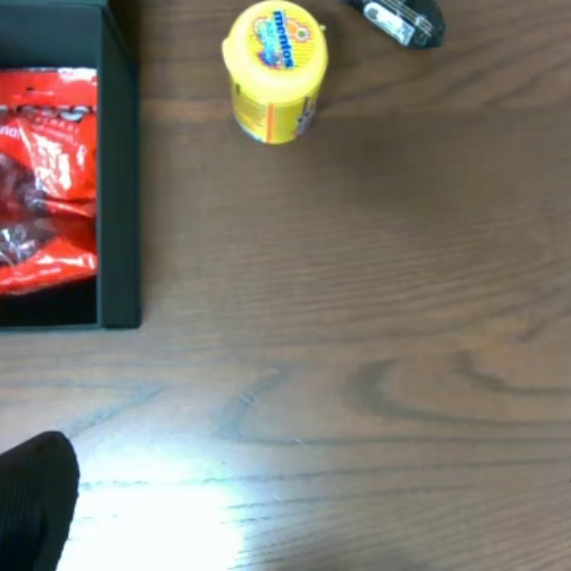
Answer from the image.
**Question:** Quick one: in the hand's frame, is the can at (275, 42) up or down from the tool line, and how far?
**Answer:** Up 75 mm.

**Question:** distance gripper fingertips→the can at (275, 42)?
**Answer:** 249 mm.

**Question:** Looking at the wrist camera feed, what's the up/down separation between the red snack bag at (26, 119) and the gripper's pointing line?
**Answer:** Up 33 mm.

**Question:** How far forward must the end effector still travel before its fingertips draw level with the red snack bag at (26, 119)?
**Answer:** 245 mm.

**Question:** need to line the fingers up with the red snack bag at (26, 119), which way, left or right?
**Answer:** Left.

